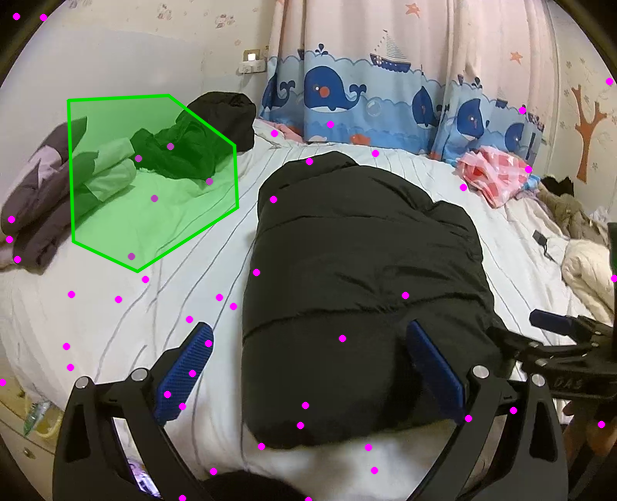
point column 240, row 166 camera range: 773 millimetres
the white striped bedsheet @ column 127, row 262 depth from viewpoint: 319 millimetres
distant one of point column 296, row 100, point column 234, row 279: Point column 296, row 100
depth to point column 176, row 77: 788 millimetres
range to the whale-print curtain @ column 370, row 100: 928 millimetres
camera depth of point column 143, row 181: 443 millimetres
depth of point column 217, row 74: 984 millimetres
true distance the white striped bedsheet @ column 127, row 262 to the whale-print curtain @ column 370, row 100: 1147 millimetres
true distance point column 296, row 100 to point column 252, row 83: 318 millimetres
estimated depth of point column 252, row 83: 1022 millimetres
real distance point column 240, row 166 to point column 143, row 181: 391 millimetres
